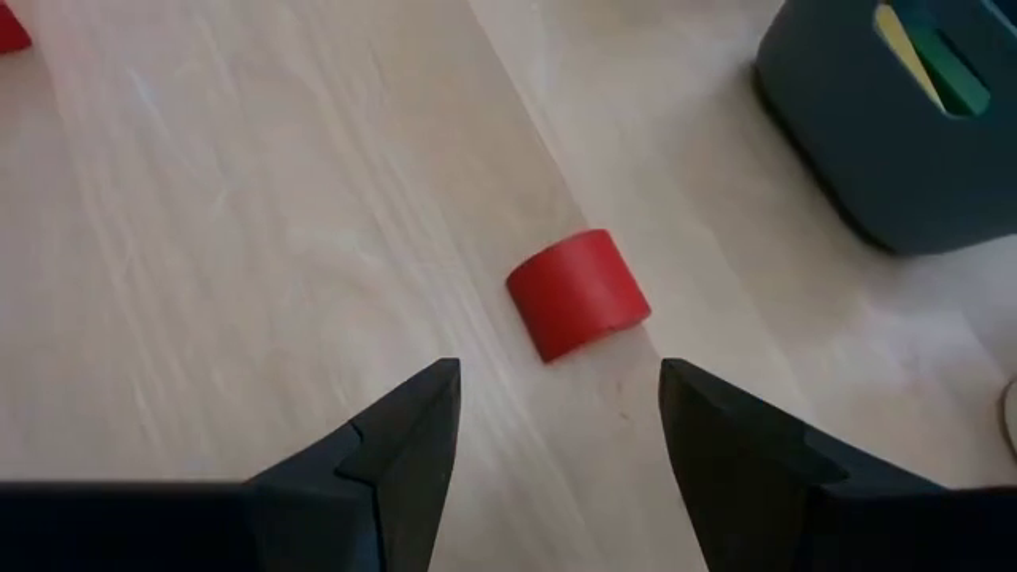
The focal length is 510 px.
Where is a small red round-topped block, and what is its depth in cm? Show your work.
Pixel: (579, 294)
Endpoints: (523, 319), (628, 268)
Size in the image = √((628 − 523)² + (319 − 268)²) = 117 px
Physical size ≈ 3.5 cm
Distance from the camera = focal length × physical size / size in the image = 510 × 3.5 / 117 = 15.3 cm
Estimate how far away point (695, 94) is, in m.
0.220
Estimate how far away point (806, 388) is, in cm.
17.7
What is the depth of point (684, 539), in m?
0.147
